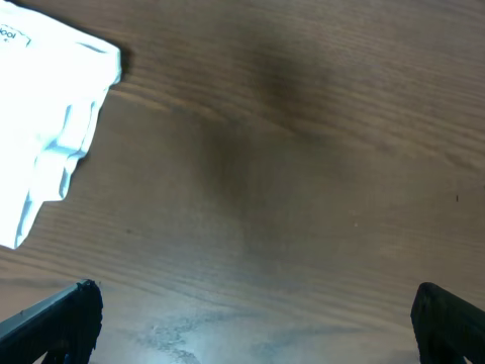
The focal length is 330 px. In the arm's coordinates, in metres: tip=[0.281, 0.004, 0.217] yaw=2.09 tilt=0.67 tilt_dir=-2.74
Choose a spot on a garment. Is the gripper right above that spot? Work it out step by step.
Garment: pixel (22, 74)
Going straight down, the gripper lands at: (230, 265)
Offset right in the image ≈ -0.195 m
Offset up in the image ≈ 0.169 m
Image right, in the arm's axes = (cos(yaw), sin(yaw)) = (cos(2.09), sin(2.09)) = (-0.496, 0.868)
Image up, in the arm's axes = (-sin(yaw), cos(yaw)) = (-0.868, -0.496)
Move = offset right · image right + offset up · image up = -0.195 · (-0.496, 0.868) + 0.169 · (-0.868, -0.496) = (-0.050, -0.253) m
New position = tip + move = (0.281, 0.004) + (-0.050, -0.253) = (0.231, -0.249) m
Length of the move = √((-0.050)² + (-0.253)²) = 0.258 m
Lined up (within 0.02 m)? 0.258 ≥ 0.02, so no
